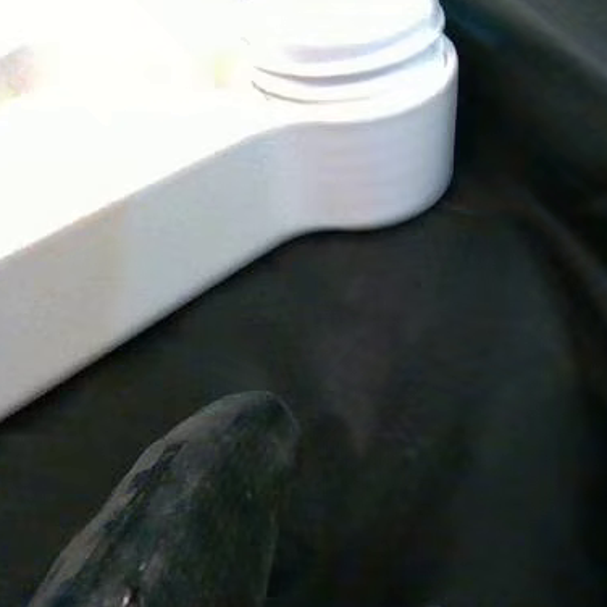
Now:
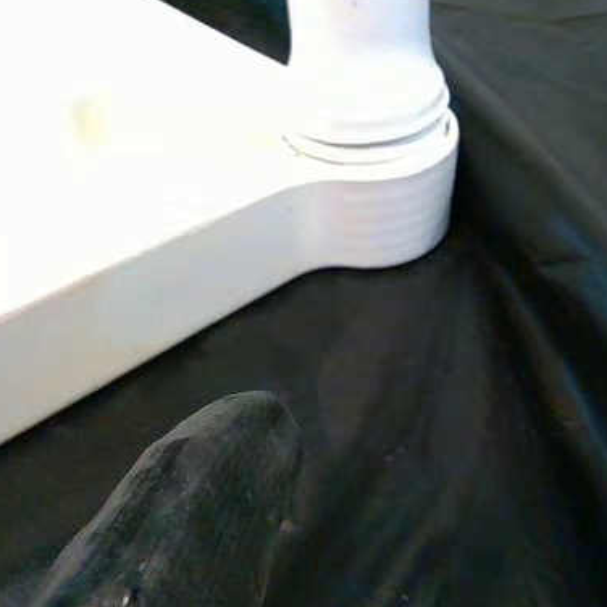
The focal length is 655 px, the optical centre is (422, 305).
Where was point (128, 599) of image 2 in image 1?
on the gripper
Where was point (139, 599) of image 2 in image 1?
on the gripper
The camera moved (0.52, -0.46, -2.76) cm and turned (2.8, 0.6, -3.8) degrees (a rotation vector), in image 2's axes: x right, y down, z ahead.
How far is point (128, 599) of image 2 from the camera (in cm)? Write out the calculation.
Same point in image 1: it moves with the camera, so can't triangulate
Estimated depth ≈ 5.9 cm
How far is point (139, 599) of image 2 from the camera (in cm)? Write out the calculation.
Same point in image 1: it moves with the camera, so can't triangulate
Estimated depth ≈ 5.9 cm
